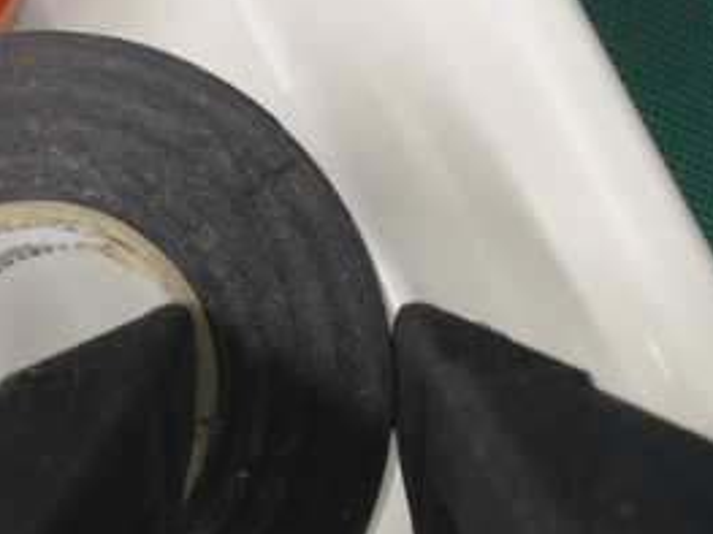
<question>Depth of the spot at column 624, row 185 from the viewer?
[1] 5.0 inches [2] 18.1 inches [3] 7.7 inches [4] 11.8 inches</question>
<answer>[3]</answer>
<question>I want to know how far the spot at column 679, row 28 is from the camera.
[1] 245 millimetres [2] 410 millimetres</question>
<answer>[1]</answer>
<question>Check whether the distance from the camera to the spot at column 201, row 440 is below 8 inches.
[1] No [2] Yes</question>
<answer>[2]</answer>
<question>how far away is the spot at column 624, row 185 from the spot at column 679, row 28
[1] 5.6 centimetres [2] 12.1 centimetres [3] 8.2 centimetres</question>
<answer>[1]</answer>
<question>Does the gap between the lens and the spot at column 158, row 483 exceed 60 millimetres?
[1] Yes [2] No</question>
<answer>[1]</answer>
